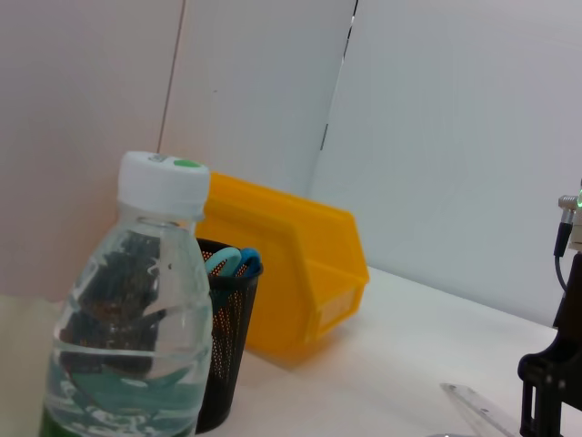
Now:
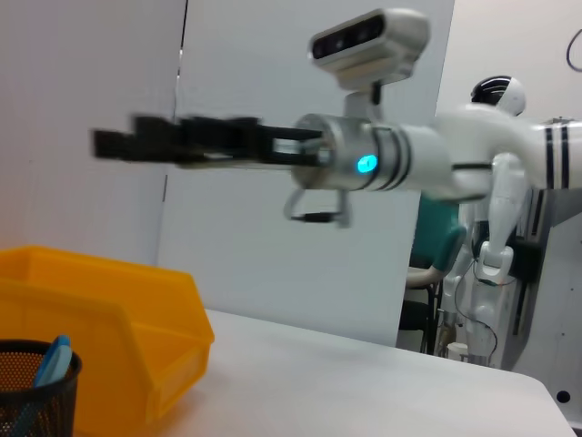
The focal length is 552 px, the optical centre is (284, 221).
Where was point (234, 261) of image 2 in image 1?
[385, 217]
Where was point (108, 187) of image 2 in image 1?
[277, 128]
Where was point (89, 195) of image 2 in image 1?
[260, 133]
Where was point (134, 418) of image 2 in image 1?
[294, 334]
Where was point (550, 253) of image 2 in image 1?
out of view
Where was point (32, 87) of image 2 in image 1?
[226, 20]
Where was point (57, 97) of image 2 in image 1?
[245, 33]
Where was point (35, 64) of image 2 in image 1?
out of view
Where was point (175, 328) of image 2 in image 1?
[333, 264]
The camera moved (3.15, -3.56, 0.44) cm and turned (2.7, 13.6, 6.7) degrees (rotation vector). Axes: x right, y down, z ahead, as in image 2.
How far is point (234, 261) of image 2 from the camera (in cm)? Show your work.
In image 1: (385, 217)
Lens distortion: small
Corrected for the turn = (385, 217) rotated by (-2.7, -13.6, -6.7) degrees = (254, 239)
Disparity in y = 239 - 261 = -22 px
Pixels from centre = 239 - 221 = 18 px
Depth = (focal length * move down - pixels from centre * move ahead) / disparity = (552 * (-3.56) - 18 * 0.44) / (-22) = (-1965.12 - 7.92) / (-22) = -1973.04 / (-22) = 89.7 cm
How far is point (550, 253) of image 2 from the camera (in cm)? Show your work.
In image 1: out of view, so can't triangulate
Estimated depth: about 190.7 cm
